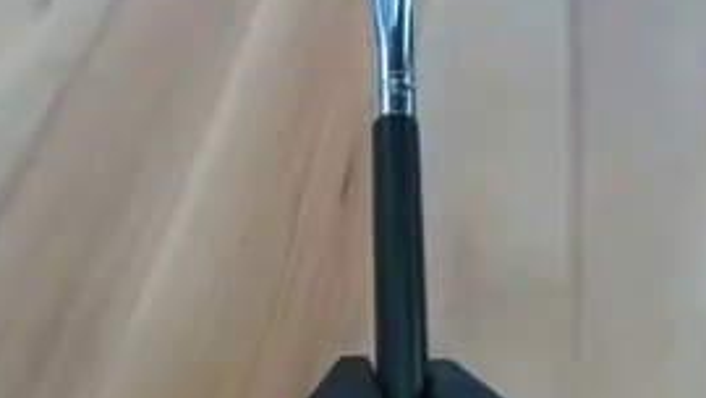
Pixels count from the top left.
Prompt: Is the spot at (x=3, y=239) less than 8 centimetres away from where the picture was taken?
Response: No

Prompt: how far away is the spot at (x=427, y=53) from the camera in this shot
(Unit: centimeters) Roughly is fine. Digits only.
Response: 23

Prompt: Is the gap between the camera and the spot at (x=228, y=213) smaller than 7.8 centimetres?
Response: No

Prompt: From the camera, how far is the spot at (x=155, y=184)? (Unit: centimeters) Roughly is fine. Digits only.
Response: 18

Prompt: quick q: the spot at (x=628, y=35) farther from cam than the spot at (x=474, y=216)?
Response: Yes

